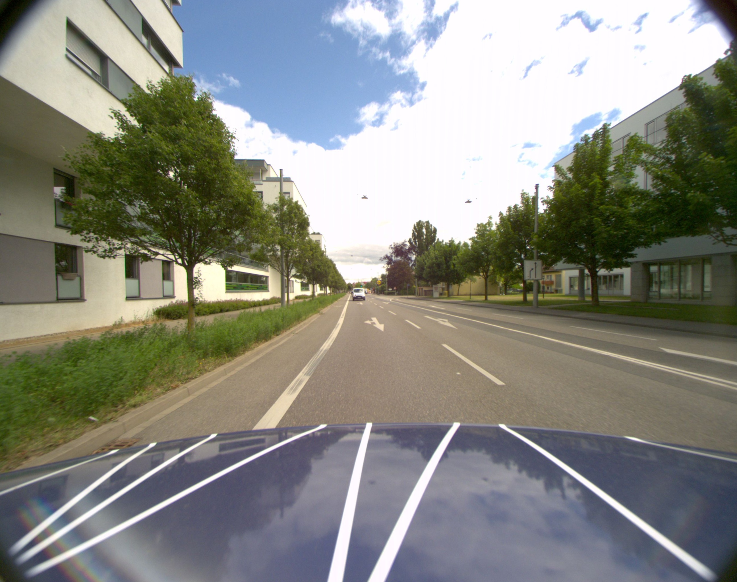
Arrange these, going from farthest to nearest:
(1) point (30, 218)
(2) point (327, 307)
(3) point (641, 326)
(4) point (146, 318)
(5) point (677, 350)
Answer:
(2) point (327, 307) → (4) point (146, 318) → (3) point (641, 326) → (1) point (30, 218) → (5) point (677, 350)

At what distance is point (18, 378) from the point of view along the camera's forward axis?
377 cm

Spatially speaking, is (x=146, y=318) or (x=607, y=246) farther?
(x=607, y=246)

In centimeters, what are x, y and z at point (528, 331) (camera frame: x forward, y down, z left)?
(1026, 151, -628)

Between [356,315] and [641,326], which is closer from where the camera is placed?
[641,326]

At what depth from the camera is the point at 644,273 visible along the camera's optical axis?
20.8 meters

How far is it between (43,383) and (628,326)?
729 inches

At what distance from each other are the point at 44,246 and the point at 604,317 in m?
26.1

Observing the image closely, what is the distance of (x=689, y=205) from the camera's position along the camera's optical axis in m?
10.6

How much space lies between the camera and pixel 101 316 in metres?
11.6

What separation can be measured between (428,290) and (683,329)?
60135mm

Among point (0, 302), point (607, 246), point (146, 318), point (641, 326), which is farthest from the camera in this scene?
point (607, 246)

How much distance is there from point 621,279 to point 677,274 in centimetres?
1957

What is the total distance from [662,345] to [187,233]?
14.1 meters

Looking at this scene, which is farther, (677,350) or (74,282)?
(74,282)

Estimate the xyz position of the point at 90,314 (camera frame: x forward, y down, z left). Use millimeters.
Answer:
(11125, 877, 11996)

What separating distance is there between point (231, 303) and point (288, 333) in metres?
13.8

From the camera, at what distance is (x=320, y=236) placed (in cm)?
6886

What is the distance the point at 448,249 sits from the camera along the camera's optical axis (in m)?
43.2

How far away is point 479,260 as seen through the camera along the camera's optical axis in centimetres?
3144

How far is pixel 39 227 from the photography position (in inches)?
367

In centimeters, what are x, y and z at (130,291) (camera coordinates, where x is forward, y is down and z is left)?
(1319, -11, 1219)

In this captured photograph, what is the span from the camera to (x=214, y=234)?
6.88 metres
